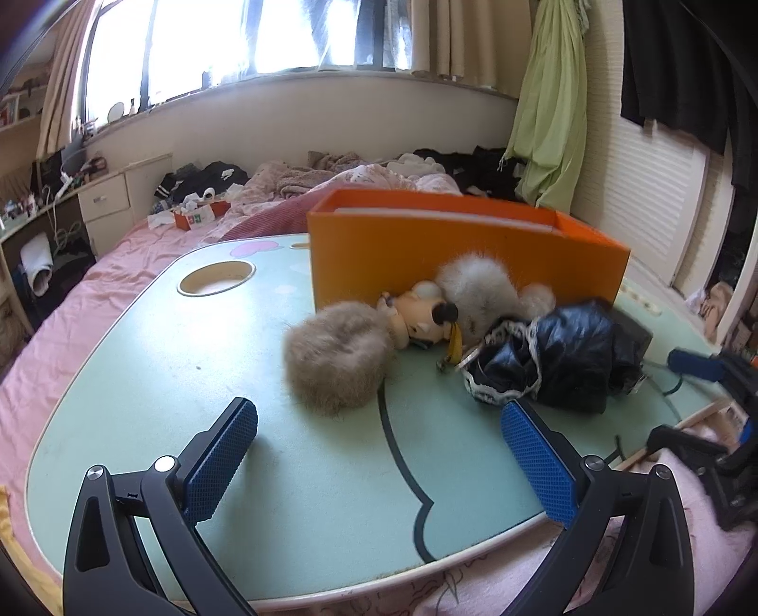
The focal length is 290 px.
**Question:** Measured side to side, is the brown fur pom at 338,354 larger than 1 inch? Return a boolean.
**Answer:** true

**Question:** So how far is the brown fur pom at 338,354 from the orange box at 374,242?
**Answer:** Approximately 3.0 inches.

